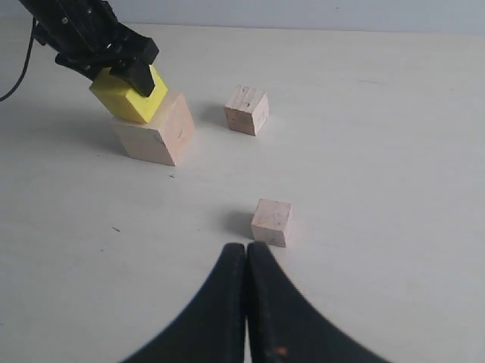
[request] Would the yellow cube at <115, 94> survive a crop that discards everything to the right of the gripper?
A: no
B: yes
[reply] B
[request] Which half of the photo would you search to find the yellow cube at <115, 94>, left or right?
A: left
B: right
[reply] A
